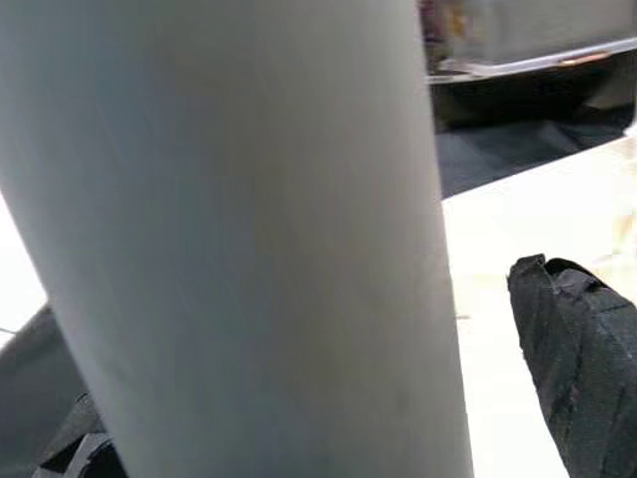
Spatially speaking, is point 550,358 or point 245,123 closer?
point 245,123

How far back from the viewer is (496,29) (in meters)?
0.649

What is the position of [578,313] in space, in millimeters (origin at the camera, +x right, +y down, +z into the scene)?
(40, 11, 76)

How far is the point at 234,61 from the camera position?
46 mm

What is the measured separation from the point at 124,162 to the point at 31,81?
0.44 inches

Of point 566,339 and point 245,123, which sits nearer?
point 245,123

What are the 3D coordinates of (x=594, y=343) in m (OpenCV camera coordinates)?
(0.039, 0.015, 0.070)

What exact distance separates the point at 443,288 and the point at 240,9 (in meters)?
0.040

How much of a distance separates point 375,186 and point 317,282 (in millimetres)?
12

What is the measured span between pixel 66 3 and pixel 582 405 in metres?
0.081

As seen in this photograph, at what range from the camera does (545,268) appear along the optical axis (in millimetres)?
89

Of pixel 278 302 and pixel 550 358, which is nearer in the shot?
pixel 278 302

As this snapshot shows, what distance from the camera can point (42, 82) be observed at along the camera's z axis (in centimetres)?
4.6

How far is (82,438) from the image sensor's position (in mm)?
65

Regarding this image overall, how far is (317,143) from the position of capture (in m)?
0.050

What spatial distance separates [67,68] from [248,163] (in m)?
0.018

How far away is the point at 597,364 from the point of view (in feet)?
0.227

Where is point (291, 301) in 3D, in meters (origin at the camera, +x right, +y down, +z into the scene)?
(-0.003, 0.007, 0.054)

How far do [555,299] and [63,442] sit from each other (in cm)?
7.5

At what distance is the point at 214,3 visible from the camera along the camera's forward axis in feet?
0.144

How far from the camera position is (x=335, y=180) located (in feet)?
0.170
